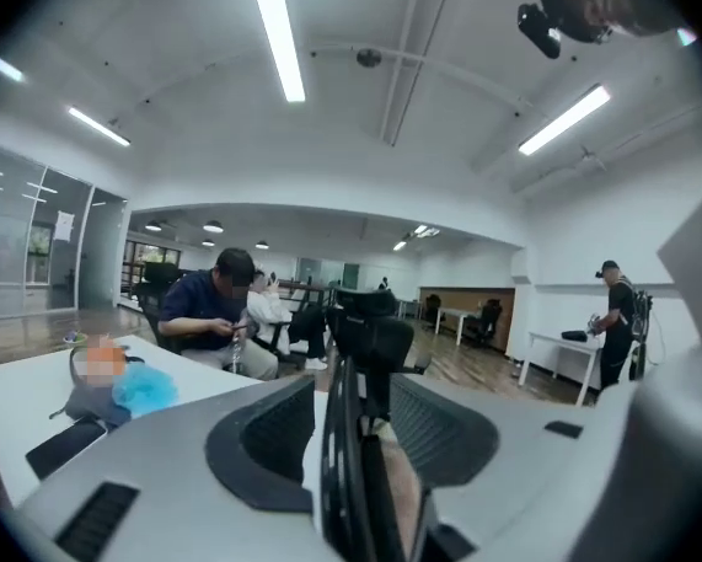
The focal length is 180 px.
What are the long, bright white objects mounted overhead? Ceiling light fixtures
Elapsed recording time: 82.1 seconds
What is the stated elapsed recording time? The stated elapsed recording time is 82.1 seconds.
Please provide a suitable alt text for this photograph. A wide-angle view of a bright, white-walled indoor space with several people, tables and office chairs.
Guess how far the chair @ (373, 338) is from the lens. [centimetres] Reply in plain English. The camera is 91 cm from the chair @ (373, 338).
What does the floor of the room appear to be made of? The floor appears to be made of wood or a wood-look material.
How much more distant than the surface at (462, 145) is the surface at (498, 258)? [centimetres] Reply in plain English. Roughly 132 cm farther from the camera.
